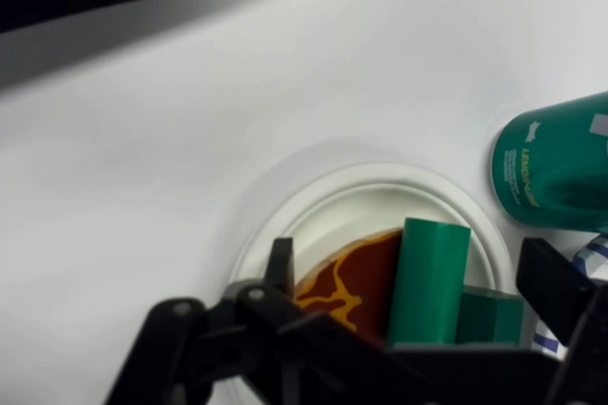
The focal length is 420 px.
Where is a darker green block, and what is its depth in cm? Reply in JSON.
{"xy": [491, 318], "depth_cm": 18.6}
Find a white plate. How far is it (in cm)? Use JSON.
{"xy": [380, 174], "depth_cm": 19.9}
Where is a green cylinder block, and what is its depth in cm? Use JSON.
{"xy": [431, 279], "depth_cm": 18.0}
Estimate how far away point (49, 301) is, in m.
0.169
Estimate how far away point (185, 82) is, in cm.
18.3
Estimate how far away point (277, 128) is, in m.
0.196
